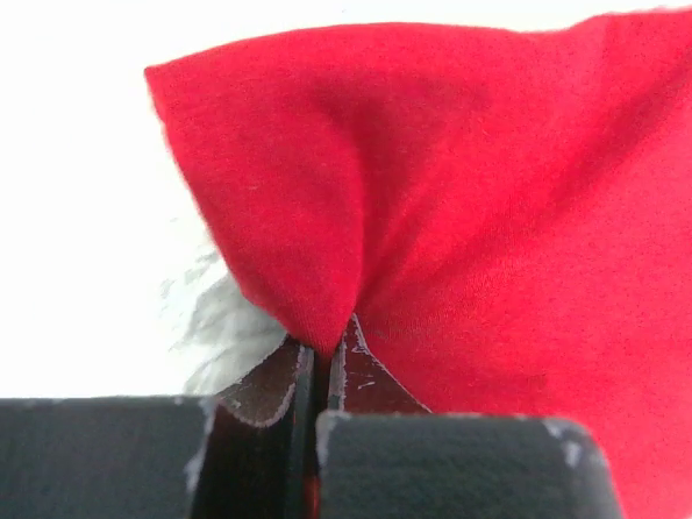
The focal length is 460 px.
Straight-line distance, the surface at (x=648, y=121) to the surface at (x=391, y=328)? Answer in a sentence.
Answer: The segment joining the surface at (x=648, y=121) and the surface at (x=391, y=328) has a length of 11.8 centimetres.
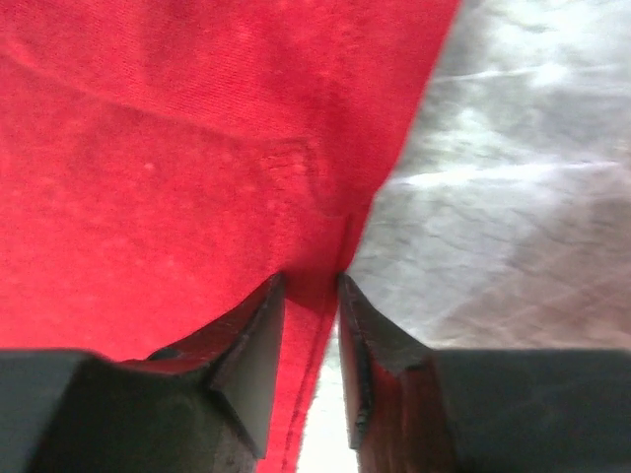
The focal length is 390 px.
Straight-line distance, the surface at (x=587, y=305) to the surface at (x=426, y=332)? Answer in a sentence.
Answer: The segment joining the surface at (x=587, y=305) and the surface at (x=426, y=332) has a length of 5.9 centimetres.
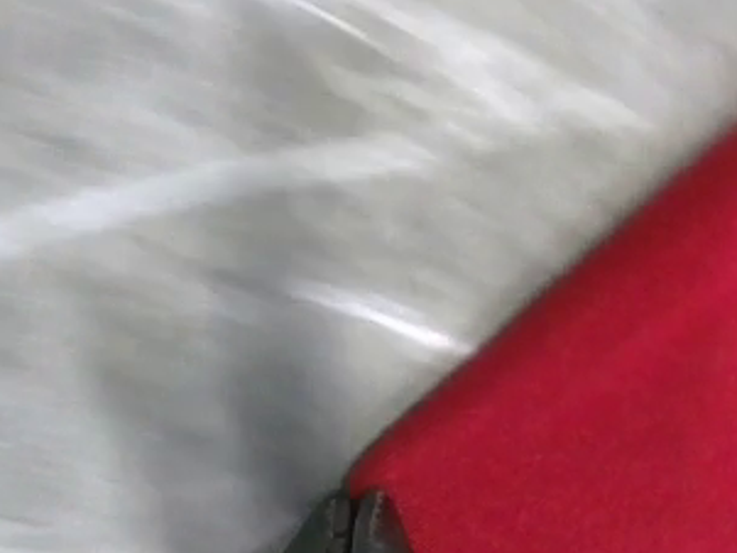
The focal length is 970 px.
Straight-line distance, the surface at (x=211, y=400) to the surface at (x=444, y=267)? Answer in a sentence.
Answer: The segment joining the surface at (x=211, y=400) and the surface at (x=444, y=267) has a length of 3.8 centimetres.
